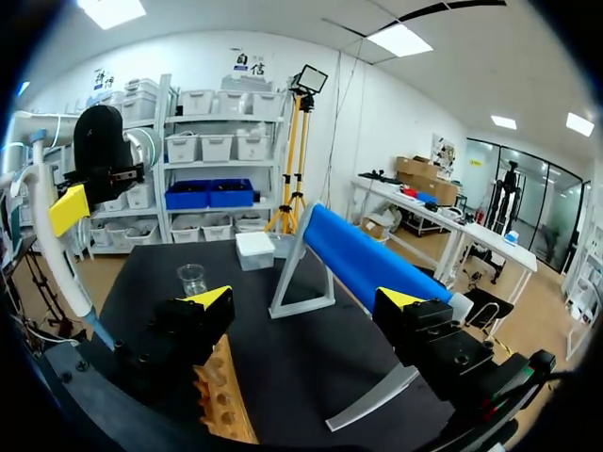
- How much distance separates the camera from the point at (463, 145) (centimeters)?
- Estimated at 387.0 centimeters.
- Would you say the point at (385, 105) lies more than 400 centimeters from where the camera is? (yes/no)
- No.
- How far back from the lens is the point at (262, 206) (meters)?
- About 1.892 meters.
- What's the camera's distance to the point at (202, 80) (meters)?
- About 1.588 meters.
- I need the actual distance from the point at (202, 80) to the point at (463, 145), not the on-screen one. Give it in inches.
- Around 233.7 inches, point to point.
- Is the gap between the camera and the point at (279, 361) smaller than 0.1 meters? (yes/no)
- No.
